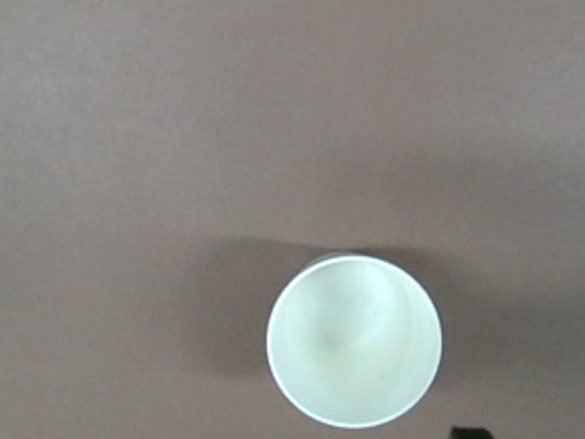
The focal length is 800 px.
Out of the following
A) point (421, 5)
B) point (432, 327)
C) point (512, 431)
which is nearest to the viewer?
point (432, 327)

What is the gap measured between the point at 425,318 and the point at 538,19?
7.02 inches

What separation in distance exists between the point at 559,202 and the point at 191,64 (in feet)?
0.695

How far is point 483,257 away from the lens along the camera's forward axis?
0.438m

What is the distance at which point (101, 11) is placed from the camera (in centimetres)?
41.6

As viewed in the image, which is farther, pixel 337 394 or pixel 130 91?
pixel 130 91

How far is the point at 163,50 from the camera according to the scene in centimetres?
41.9

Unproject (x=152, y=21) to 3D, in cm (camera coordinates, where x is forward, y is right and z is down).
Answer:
(41.7, -7.5, -10.6)

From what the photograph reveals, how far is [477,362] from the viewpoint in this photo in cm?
44.5

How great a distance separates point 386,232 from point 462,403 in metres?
0.104

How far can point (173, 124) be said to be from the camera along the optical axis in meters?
0.424

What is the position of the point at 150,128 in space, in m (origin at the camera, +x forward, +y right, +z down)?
(0.424, -0.076, -0.049)

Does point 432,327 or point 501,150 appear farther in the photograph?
point 501,150

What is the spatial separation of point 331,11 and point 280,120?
0.064m

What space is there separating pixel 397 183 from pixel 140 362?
171mm

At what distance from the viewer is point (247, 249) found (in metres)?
0.434

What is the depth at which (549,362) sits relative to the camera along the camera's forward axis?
0.446 m

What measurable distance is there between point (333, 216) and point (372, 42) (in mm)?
96

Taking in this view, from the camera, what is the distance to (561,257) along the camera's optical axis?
44.0cm

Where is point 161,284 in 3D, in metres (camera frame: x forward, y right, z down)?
(0.435, -0.072, 0.035)

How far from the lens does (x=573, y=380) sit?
44.8 centimetres

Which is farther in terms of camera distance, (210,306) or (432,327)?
(210,306)

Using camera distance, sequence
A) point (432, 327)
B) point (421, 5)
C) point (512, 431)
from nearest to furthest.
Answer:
point (432, 327) → point (421, 5) → point (512, 431)
